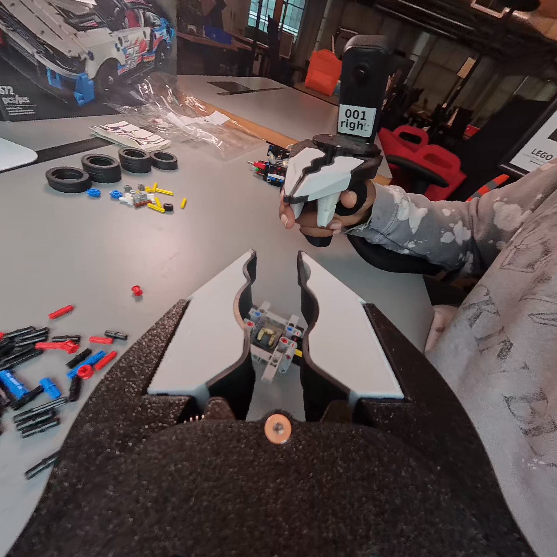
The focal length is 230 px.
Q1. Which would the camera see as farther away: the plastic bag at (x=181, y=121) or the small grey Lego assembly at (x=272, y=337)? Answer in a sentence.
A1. Of the plastic bag at (x=181, y=121) and the small grey Lego assembly at (x=272, y=337), the camera is farther from the plastic bag.

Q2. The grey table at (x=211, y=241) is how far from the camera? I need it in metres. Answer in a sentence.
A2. From the viewpoint of this photo, the grey table at (x=211, y=241) is 0.306 m away.

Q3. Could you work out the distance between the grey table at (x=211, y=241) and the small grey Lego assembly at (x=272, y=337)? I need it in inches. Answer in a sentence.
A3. The 3D distance between the grey table at (x=211, y=241) and the small grey Lego assembly at (x=272, y=337) comes to 6.5 in.

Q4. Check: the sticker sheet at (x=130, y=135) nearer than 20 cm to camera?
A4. Nope

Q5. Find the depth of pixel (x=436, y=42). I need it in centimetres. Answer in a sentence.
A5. Pixel (x=436, y=42) appears at a camera distance of 451.6 cm.

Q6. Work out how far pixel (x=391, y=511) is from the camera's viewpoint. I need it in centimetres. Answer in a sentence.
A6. The range from the camera to pixel (x=391, y=511) is 4.1 cm.

